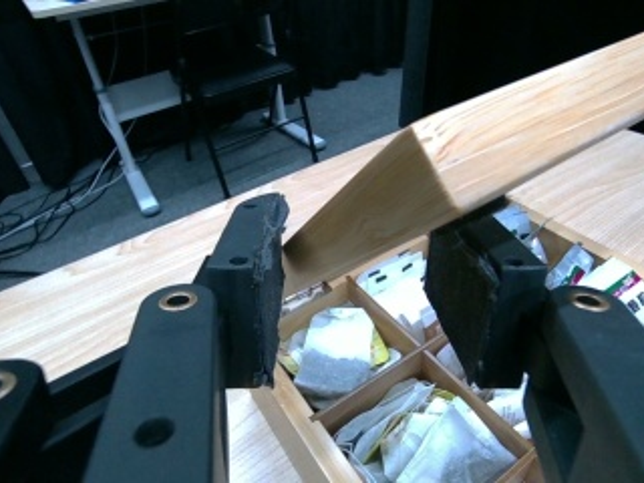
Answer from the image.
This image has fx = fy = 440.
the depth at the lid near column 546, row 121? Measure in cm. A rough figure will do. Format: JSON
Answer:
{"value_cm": 7}
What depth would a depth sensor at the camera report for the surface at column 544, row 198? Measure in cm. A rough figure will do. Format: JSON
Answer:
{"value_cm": 46}
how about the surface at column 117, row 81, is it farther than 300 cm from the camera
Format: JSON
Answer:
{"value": false}
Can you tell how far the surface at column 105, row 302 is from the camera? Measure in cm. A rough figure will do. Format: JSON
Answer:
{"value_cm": 39}
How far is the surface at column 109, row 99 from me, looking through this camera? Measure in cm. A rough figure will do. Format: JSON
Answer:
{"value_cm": 167}
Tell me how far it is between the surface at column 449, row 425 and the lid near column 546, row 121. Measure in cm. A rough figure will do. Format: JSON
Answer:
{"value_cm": 17}
